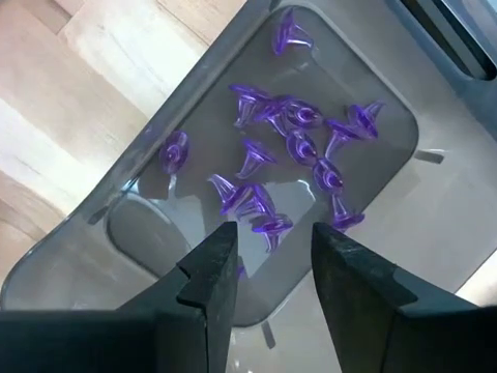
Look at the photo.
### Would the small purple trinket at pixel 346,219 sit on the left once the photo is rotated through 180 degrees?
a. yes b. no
a.

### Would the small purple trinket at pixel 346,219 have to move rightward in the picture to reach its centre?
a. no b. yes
a.

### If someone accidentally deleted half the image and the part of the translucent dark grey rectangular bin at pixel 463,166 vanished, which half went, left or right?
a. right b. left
a.

